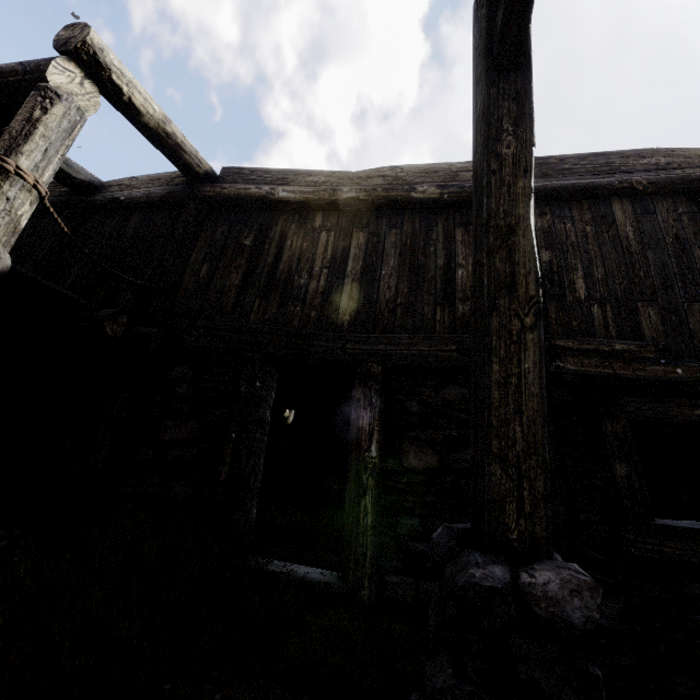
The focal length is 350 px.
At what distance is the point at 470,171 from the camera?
16.8 feet

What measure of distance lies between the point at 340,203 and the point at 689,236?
441 centimetres

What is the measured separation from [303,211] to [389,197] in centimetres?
132

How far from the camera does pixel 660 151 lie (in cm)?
471

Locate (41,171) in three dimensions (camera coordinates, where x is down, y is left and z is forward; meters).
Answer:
(-1.66, 2.88, 3.26)

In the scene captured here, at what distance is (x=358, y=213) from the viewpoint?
17.0ft

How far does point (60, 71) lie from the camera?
352cm

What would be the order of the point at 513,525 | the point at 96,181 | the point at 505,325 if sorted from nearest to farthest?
1. the point at 513,525
2. the point at 505,325
3. the point at 96,181

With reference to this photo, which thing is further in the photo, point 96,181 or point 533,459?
point 96,181

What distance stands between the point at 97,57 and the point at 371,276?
3748 millimetres

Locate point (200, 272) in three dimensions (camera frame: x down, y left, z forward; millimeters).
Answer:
(-1125, 2178, 5105)

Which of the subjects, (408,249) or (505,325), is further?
(408,249)

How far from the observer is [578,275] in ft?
13.8

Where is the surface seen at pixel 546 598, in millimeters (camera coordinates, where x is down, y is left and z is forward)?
(971, -766, 1365)

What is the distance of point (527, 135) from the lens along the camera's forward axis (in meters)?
1.99

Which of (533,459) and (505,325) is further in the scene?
(505,325)

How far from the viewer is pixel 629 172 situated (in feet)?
15.3

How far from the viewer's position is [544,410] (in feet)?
5.42

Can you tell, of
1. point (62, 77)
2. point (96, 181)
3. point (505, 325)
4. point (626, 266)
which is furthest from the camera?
point (96, 181)

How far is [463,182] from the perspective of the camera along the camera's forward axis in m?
5.04

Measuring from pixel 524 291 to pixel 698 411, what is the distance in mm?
3102

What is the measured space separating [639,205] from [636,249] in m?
0.72

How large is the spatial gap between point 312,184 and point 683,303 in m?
5.07
